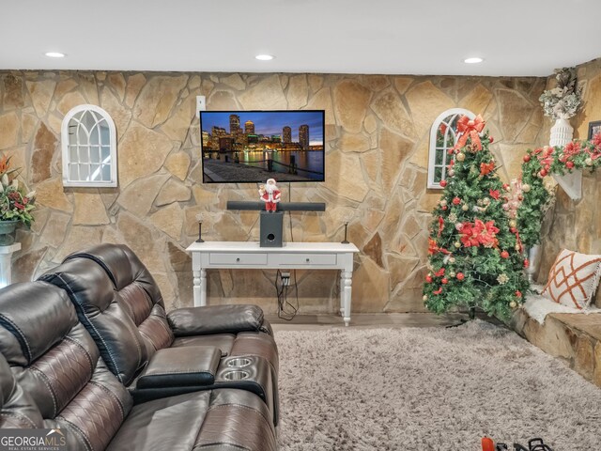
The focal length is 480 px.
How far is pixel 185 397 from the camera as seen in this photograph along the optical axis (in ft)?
6.26

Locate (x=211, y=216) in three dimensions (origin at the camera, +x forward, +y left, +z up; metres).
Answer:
(4.51, 0.84, 0.08)

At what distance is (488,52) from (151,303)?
2.91 meters

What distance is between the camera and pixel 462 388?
3000mm

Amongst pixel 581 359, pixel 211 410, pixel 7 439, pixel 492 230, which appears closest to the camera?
pixel 7 439

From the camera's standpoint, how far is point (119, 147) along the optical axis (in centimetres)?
441

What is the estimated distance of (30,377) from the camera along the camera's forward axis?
1.48 meters

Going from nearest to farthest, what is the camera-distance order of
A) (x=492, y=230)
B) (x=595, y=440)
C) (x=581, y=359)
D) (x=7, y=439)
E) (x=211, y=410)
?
(x=7, y=439) → (x=211, y=410) → (x=595, y=440) → (x=581, y=359) → (x=492, y=230)

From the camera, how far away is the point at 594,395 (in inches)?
113

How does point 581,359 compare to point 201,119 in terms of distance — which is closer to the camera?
point 581,359

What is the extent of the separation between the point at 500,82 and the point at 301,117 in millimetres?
1882

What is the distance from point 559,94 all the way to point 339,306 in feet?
8.77

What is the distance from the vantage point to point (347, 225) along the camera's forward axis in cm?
454

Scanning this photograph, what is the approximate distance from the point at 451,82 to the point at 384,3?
7.11 feet

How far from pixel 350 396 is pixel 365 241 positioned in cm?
193

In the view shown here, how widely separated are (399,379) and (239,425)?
5.54ft

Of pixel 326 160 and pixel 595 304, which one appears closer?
pixel 595 304

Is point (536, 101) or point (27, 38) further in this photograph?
point (536, 101)

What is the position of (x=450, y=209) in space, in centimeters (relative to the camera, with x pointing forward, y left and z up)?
(407, -128, 13)

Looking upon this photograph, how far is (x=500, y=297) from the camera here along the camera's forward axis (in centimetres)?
393

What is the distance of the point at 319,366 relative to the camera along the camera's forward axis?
331 centimetres

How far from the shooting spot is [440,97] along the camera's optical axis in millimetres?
4418

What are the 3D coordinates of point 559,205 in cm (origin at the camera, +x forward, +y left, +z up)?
(420, -229, 18)
